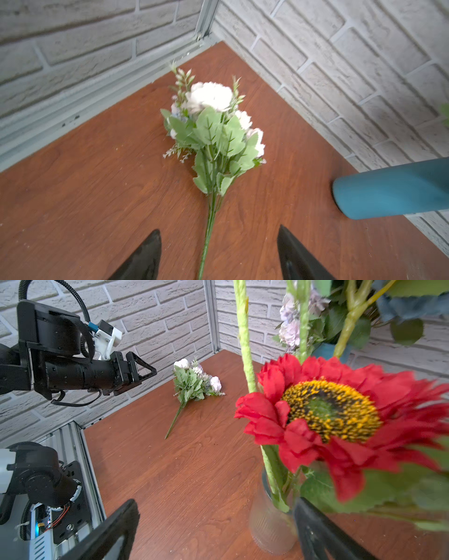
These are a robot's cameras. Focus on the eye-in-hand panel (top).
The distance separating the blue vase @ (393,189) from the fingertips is 40.2 cm.
